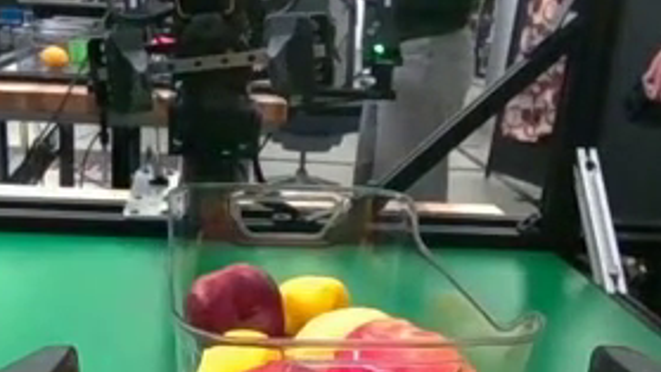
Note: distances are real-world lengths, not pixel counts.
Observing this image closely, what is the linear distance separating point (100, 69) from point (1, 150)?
135.2 cm

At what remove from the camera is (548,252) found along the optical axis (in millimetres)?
810

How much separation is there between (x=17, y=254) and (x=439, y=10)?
4.804ft

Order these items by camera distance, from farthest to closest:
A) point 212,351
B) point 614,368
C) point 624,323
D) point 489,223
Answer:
1. point 489,223
2. point 624,323
3. point 212,351
4. point 614,368

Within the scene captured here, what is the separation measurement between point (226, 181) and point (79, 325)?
226mm

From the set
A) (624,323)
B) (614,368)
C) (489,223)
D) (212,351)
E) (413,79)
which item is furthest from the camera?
(413,79)

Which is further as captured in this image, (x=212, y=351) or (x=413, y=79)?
(x=413, y=79)

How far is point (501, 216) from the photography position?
33.66 inches

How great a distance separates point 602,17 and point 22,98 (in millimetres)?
1341

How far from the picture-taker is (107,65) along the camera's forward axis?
0.562 metres

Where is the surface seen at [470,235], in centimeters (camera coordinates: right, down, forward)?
(14.3, 5.3, 80.6)

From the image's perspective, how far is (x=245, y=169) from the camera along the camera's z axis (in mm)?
729

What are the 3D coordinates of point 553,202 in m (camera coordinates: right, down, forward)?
(0.227, 0.019, 0.809)

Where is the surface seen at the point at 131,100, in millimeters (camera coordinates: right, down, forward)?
(-143, -60, 545)

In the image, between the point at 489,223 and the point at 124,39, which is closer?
the point at 124,39

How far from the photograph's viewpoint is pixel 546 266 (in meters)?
0.769

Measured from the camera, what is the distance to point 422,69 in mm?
1968

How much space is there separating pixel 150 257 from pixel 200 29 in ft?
0.728

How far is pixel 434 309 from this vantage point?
490 mm

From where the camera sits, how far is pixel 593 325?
0.631m

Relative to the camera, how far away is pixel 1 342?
0.505 meters

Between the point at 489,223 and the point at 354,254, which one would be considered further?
the point at 489,223

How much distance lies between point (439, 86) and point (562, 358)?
4.822 feet
